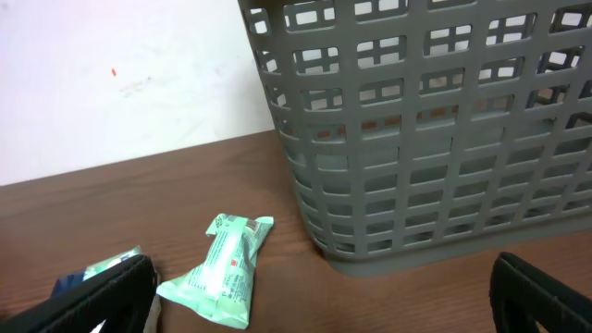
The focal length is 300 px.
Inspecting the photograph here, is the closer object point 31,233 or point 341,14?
point 341,14

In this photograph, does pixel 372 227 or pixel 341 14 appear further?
pixel 372 227

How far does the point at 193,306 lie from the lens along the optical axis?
0.862ft

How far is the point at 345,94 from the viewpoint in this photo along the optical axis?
0.170 meters

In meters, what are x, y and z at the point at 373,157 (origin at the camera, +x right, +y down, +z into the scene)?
(0.050, -0.006, 0.200)

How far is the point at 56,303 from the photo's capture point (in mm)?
65

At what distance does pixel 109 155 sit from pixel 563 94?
68.5 centimetres

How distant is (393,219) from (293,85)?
0.132 meters

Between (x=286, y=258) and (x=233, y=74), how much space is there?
0.369 meters

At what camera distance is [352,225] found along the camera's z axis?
236mm

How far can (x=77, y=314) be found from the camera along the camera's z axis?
6.5 centimetres

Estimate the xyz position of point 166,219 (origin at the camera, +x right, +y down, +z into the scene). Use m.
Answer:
(-0.182, 0.073, 0.414)

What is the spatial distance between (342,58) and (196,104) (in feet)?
1.545

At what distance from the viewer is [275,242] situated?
1.140ft

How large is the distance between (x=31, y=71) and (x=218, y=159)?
0.342m

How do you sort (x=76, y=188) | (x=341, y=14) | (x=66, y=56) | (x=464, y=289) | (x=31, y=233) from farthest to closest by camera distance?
1. (x=76, y=188)
2. (x=66, y=56)
3. (x=31, y=233)
4. (x=464, y=289)
5. (x=341, y=14)

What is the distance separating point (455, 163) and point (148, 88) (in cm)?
52.7

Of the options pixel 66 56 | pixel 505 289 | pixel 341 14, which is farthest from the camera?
pixel 66 56

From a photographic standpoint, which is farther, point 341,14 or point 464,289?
point 464,289

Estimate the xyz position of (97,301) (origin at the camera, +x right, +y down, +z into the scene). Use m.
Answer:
(-0.048, 0.032, 0.071)

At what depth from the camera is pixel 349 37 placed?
0.152m

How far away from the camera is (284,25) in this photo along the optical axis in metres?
0.155

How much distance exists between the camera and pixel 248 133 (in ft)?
2.034
